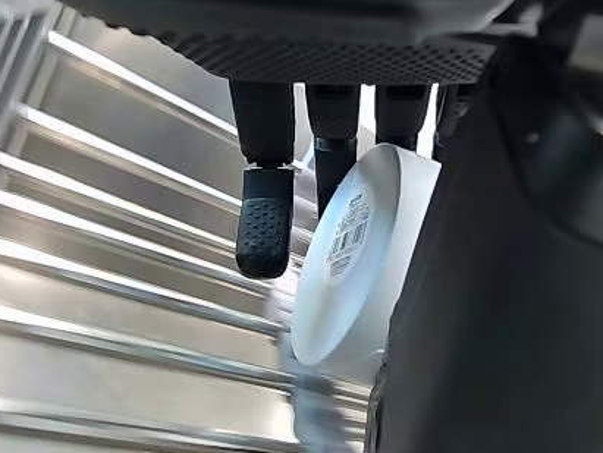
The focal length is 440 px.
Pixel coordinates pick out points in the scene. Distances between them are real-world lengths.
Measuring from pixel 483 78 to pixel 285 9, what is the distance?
0.02 m

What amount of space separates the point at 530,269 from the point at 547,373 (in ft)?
0.04

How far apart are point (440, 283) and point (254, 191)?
0.371 ft

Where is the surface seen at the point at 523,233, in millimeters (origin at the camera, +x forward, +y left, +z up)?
(42, -23, -1)

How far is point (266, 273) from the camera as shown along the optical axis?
0.15 meters

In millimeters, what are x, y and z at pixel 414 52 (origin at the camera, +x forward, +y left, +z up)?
(68, -18, 28)

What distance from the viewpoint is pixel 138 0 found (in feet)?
0.16

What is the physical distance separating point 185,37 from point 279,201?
0.303 ft

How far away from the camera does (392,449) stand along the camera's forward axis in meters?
0.07

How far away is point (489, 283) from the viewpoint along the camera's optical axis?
4.6 cm

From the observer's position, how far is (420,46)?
0.213ft

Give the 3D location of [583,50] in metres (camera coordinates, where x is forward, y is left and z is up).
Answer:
(0.040, -0.029, 0.018)

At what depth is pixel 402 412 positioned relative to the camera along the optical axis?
61 millimetres

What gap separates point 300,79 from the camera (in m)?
0.09

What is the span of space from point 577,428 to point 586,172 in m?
0.03

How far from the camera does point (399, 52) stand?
69mm

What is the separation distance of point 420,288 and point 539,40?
0.03 metres

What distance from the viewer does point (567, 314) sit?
4.3 cm
